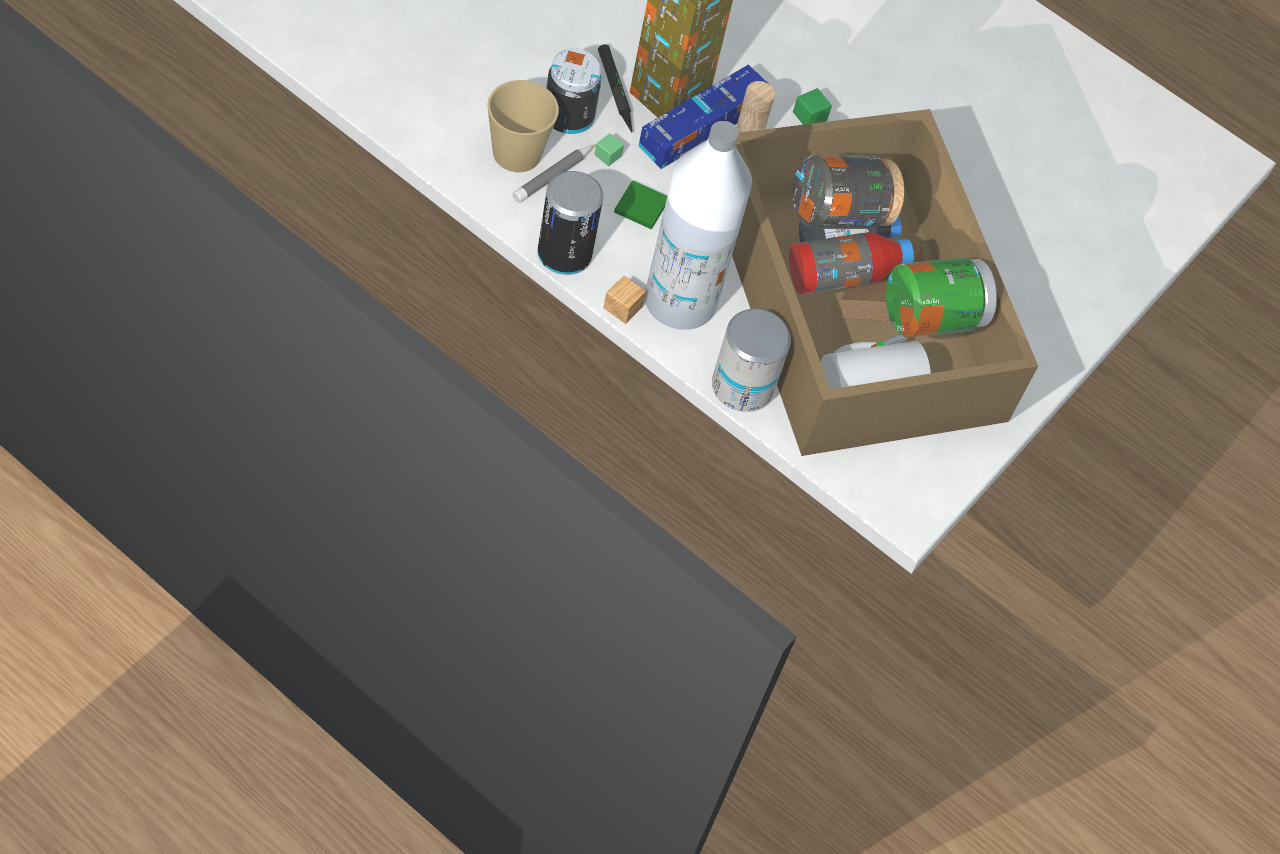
Estimate the distance that separates the cup at (520, 123) and the cube at (624, 299). Tell me briefly. -> About 0.3 metres.
is the cube at (624, 299) behind pixel (1194, 629) depth-wise
Return a boolean. -> False
Which is more close to camera, the cup at (520, 123) or pixel (1278, 388)? Tell me briefly. -> The nearer one is the cup at (520, 123).
At what distance from the camera does the jar at (575, 89) appear? Tell me briefly. -> It's 2.5 metres away.
How far from the camera would you say pixel (980, 265) is? Tell me briefly. -> Roughly 2.4 metres from the viewpoint.
Taking 1 metre as the threshold, is pixel (531, 108) beyond it from the camera? Return a boolean. -> True
